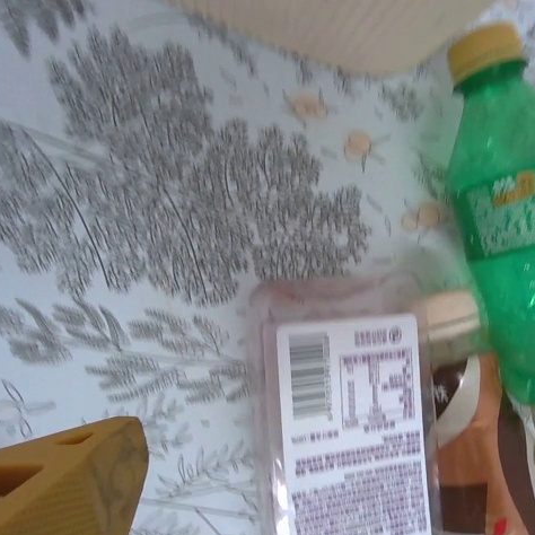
Question: Would you need to subtract from the white-label bottle at 352,450's x-coordinate to reach the centre's x?
a) no b) yes
Answer: b)

Question: If sunlight bounced off a mirror at the white-label bottle at 352,450 and landed on the brown-label bottle at 466,450, which way in the frame would the reflected light travel, right or left?
a) left b) right
Answer: b)

Question: Would a rightward sideways sweep of the gripper, in the camera's view, be the direction that could clip the brown-label bottle at 466,450?
a) yes b) no
Answer: a)

